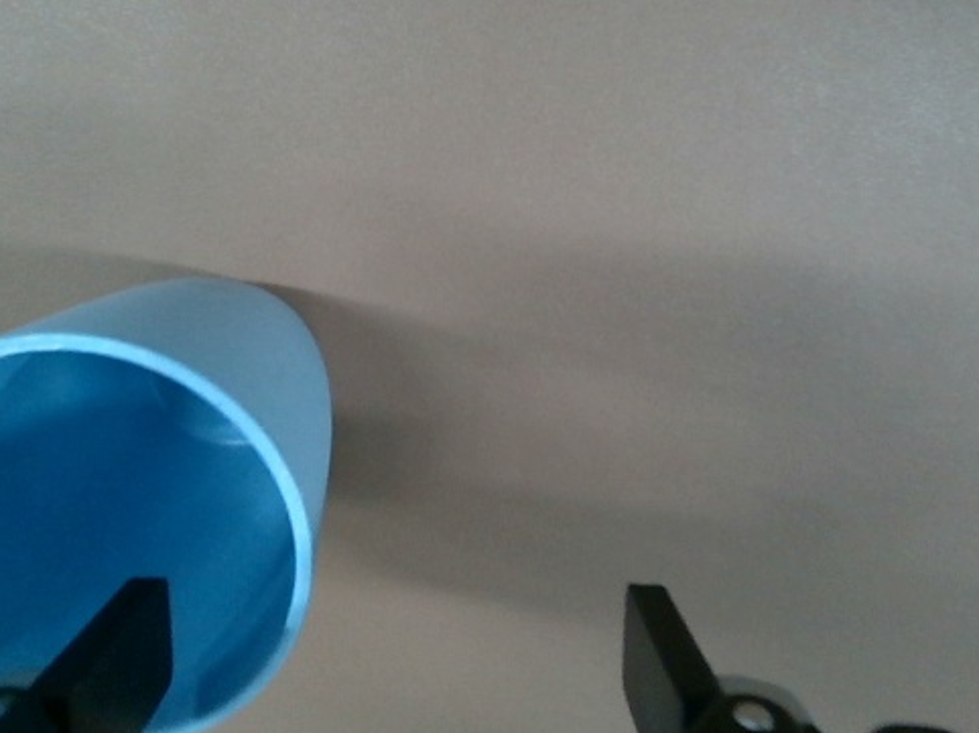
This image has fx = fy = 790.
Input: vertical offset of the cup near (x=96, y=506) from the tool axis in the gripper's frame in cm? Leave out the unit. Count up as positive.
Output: 1.0
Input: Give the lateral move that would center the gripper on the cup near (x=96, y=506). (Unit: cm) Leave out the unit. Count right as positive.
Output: -7.7
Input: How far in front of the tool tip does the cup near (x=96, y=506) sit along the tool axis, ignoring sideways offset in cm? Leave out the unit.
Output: 2.9
